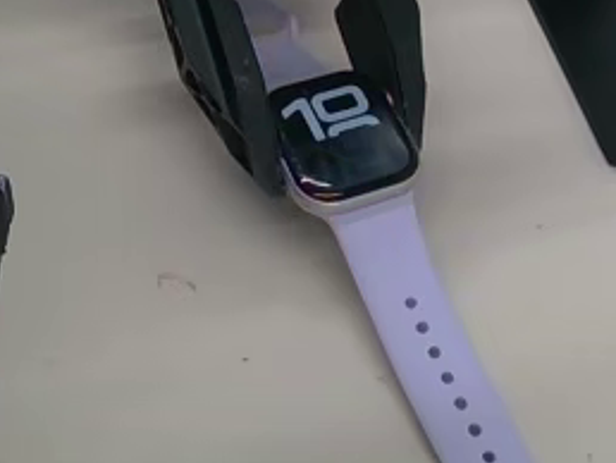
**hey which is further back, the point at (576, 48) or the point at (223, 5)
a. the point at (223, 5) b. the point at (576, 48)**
b. the point at (576, 48)

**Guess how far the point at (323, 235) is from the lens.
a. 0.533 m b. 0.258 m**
b. 0.258 m

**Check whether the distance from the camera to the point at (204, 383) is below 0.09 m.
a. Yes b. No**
b. No

